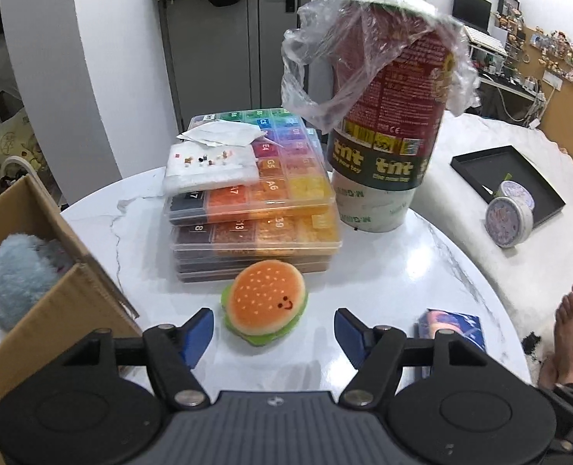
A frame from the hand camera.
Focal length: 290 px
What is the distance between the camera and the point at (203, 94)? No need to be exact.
150 cm

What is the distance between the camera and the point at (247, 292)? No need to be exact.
19 cm

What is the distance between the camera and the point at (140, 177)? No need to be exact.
34 cm

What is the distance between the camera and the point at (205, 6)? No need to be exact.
111 cm

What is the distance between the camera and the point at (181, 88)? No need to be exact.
145 cm

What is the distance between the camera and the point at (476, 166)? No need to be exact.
84 cm

